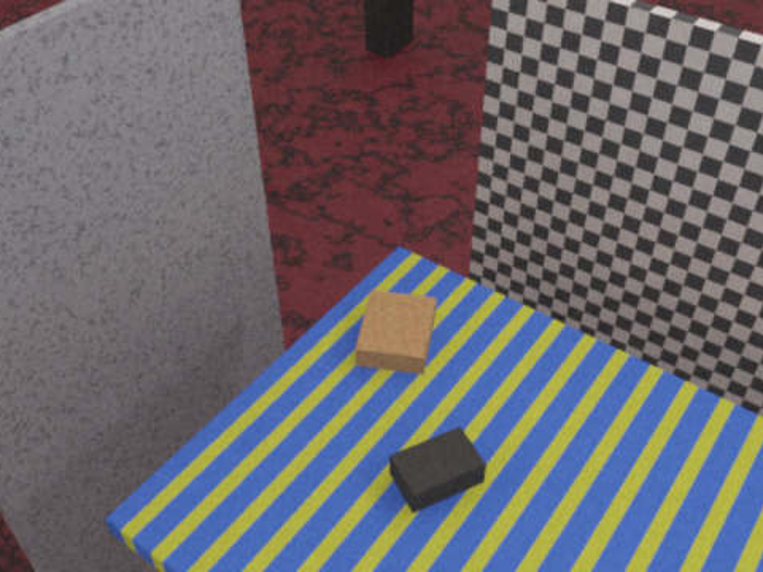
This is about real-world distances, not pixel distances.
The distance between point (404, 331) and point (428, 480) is 21.1 centimetres.
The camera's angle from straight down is 46°.
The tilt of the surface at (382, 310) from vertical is 90°.
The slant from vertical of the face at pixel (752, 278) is 0°.
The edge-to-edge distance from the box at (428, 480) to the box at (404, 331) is 10.5 centimetres.
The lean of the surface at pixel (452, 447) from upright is 90°.
